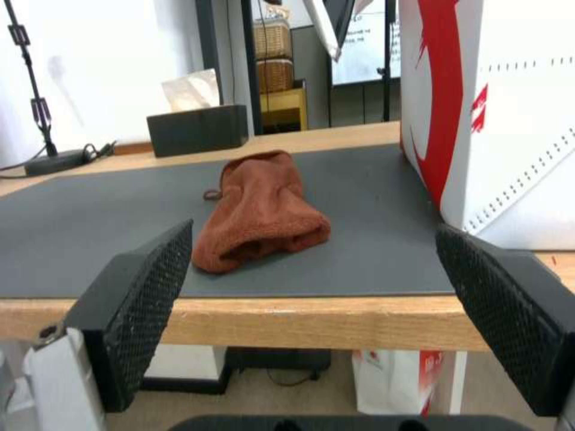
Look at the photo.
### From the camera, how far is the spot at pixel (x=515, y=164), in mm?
Approximately 202 mm.

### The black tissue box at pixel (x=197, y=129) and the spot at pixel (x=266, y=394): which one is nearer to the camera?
The black tissue box at pixel (x=197, y=129), by the look of it.

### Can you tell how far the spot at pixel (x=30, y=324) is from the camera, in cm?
It's 23.5 cm away.

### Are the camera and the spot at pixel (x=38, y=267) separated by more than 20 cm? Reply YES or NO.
YES.

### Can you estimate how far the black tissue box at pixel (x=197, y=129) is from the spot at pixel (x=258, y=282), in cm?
60.3 cm or so.

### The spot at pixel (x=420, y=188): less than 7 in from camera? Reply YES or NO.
NO.

